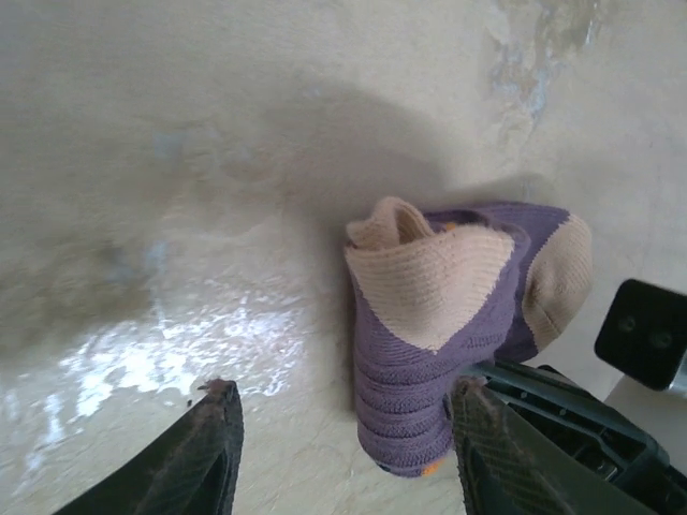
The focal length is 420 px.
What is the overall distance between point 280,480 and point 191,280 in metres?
0.093

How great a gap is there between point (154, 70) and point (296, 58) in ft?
0.125

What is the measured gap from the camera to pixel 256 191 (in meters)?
0.119

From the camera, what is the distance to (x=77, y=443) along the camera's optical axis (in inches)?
4.35

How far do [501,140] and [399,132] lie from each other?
2.34 inches

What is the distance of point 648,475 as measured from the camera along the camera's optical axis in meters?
0.150

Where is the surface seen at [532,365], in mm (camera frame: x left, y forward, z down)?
(-121, 260, 69)

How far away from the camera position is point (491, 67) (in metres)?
0.160

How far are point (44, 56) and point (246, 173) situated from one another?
50 millimetres

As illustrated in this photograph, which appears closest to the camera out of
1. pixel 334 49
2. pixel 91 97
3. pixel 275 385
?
pixel 91 97

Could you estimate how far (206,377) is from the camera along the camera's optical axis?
12.8 cm

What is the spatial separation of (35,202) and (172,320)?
0.144 feet

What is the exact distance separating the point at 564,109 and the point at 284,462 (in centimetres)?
20.0

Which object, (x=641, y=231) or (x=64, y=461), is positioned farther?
(x=641, y=231)

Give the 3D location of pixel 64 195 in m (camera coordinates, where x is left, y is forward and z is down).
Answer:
(0.061, 0.093, -0.013)

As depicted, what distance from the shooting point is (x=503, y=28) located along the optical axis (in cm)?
15.8

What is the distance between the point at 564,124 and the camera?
0.202 m

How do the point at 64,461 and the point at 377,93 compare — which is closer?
the point at 64,461

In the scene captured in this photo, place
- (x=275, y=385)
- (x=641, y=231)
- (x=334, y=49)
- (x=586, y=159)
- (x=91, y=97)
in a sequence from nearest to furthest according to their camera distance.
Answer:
(x=91, y=97)
(x=334, y=49)
(x=275, y=385)
(x=586, y=159)
(x=641, y=231)

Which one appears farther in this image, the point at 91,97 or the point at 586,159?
the point at 586,159

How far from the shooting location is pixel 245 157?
11.4cm

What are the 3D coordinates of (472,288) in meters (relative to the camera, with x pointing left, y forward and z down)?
(-0.039, 0.122, 0.010)

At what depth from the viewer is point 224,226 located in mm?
117
